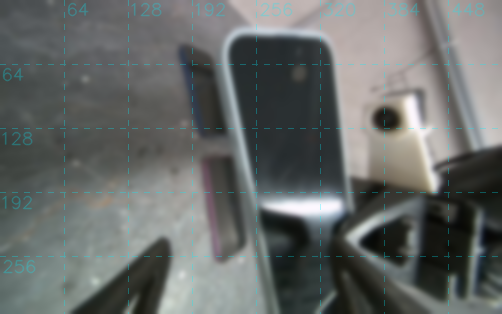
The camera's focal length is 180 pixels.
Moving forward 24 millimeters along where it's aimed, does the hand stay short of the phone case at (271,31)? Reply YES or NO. YES.
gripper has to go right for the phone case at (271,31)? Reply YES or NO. YES.
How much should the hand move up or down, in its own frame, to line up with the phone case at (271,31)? Up: 97 millimeters.
